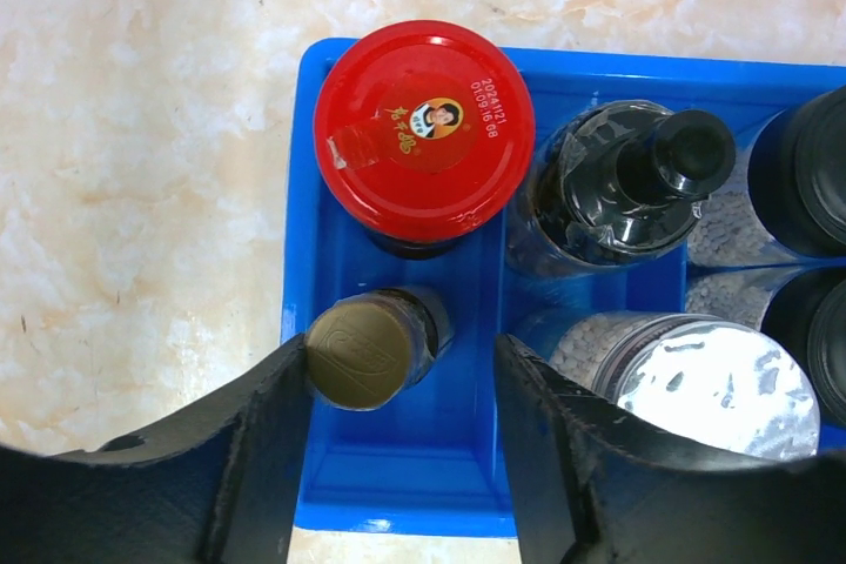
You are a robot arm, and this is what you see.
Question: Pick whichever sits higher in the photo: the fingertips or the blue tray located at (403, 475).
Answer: The fingertips are higher in the photo.

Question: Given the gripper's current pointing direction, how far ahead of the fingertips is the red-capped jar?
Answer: Roughly 0.052 meters ahead of the tips.

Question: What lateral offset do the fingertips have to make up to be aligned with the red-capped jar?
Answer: Looks like 0.006 meters to the right.

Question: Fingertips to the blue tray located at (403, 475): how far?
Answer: 0.119 meters, roughly.

